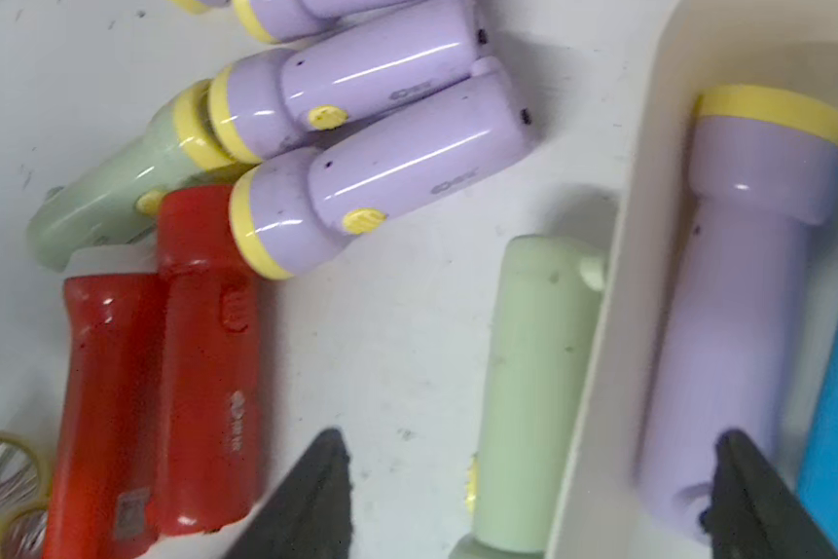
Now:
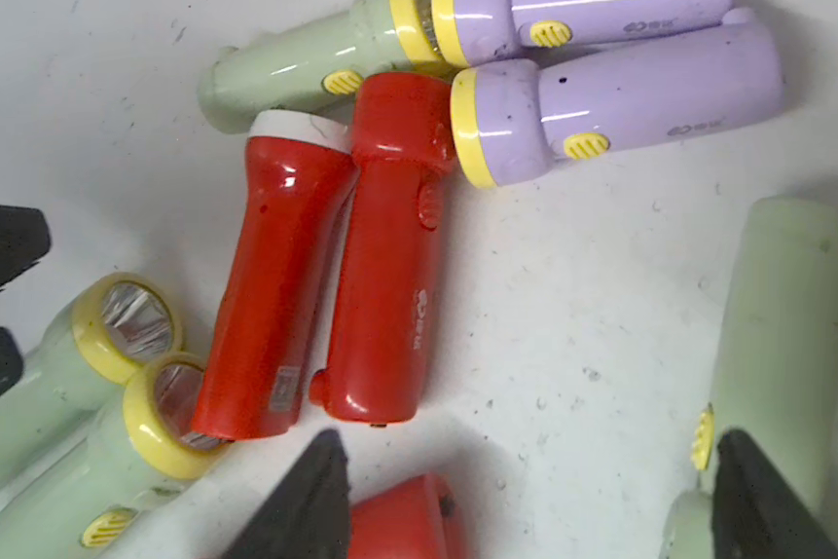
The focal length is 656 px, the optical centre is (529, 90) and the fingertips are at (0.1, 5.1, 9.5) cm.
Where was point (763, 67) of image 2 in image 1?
[498, 114]
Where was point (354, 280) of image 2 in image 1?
[173, 397]
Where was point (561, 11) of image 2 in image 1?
[327, 94]
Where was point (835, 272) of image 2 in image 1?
[566, 299]
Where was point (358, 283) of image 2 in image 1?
[176, 400]
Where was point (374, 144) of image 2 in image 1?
[176, 261]
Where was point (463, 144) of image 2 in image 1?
[247, 245]
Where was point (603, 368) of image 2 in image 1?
[415, 426]
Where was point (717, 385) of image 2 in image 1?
[482, 429]
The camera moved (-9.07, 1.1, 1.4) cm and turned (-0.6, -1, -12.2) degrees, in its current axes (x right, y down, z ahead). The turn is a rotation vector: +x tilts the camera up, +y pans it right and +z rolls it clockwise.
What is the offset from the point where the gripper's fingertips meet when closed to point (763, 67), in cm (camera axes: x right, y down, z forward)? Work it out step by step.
Match in image 1: (498, 114)
Lens distortion: small
With the camera's turn undone = (498, 114) rotated by (0.6, 1, 12.2) degrees = (506, 101)
Shift in x = 506 - 763 = -257 px
Pixels from centre = 506 - 529 = -23 px
Depth = (focal length · move right - pixels from centre · move ahead) / shift = (656 · (-9.07) - (-23) · 1.4) / (-257) = (-5949.92 - (-32.2)) / (-257) = -5917.72 / (-257) = 23.0 cm
Right of the camera = (x - centre x) · depth / focal length = (763 - 529) · 23.0 / 656 = 8.2 cm
Down from the camera = (y - centre y) · depth / focal length = (67 - 90) · 23.0 / 656 = -0.8 cm
Offset = (right, down, depth) - fingertips = (8.2, -0.8, 23.0) - (0.1, 5.1, 9.5) = (8.1, -5.9, 13.5) cm
If I closed now, would that point be between the fingertips? no
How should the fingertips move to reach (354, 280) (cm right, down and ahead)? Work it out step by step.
Match in image 1: (173, 397)
Lens distortion: small
With the camera's turn undone = (173, 397) rotated by (0.6, 1, 12.2) degrees = (134, 306)
Shift in x = 134 - 354 = -220 px
Pixels from centre = 134 - 529 = -395 px
Depth = (focal length · move right - pixels from centre · move ahead) / shift = (656 · (-9.07) - (-395) · 1.4) / (-220) = (-5949.92 - (-553)) / (-220) = -5396.92 / (-220) = 24.5 cm
Right of the camera ≈ -6.6 cm
Down from the camera ≈ 6.6 cm
Offset = (right, down, depth) - fingertips = (-6.6, 6.6, 24.5) - (0.1, 5.1, 9.5) = (-6.7, 1.5, 15.0) cm
If I closed now, would that point be between the fingertips? no
